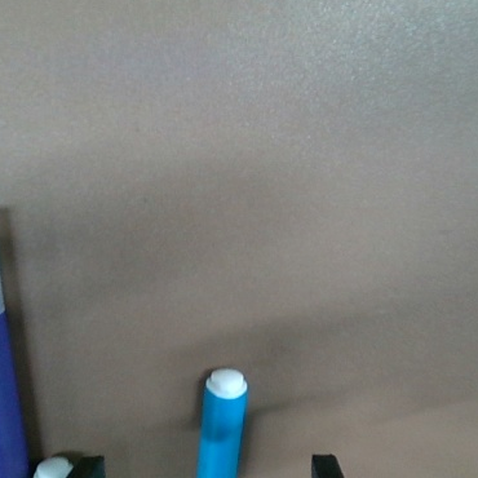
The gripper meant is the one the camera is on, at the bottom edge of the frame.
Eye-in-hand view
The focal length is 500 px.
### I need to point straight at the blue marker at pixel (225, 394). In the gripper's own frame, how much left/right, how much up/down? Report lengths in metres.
0.005 metres to the right and 0.021 metres up

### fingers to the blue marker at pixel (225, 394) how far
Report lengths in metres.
0.030 metres

